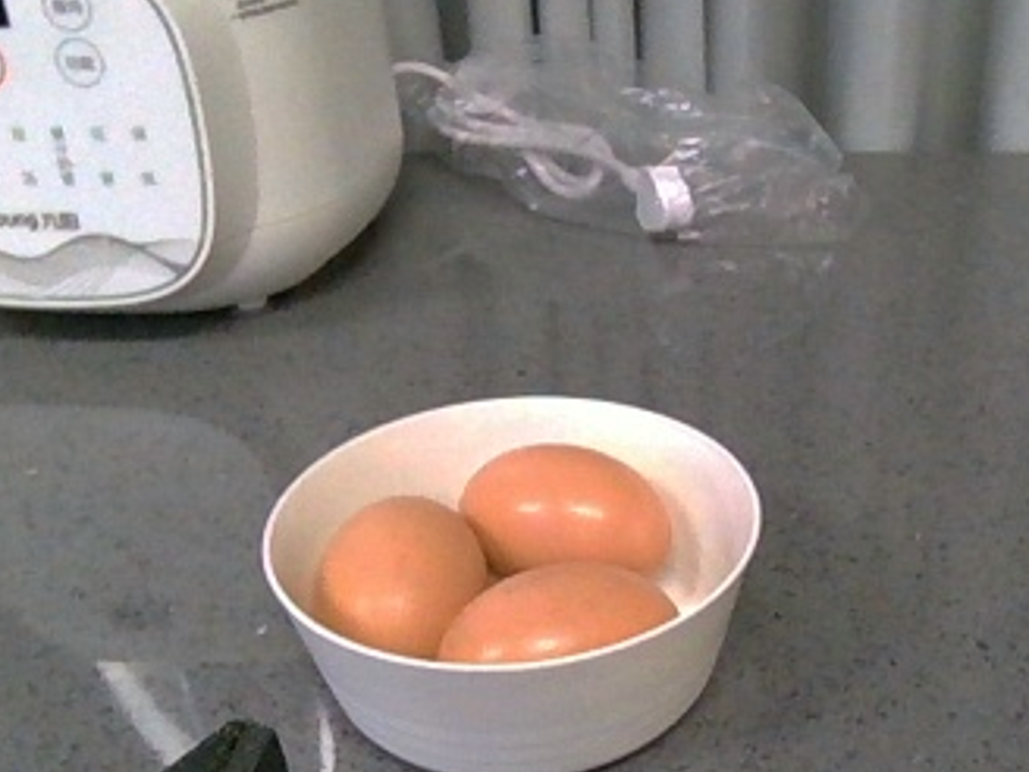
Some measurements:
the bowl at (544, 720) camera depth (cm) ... 26.5
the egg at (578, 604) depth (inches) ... 10.8
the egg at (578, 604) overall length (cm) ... 4.9
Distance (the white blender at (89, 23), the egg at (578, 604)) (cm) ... 29.7
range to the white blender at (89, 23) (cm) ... 42.5
